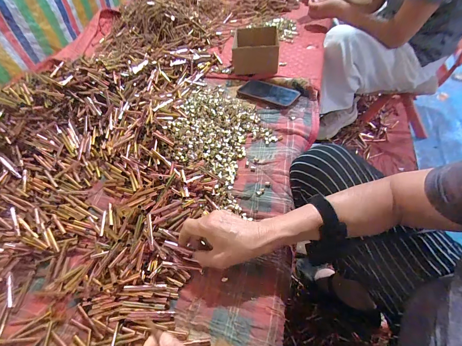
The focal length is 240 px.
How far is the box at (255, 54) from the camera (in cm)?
69.2
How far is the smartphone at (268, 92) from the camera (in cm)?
62.6
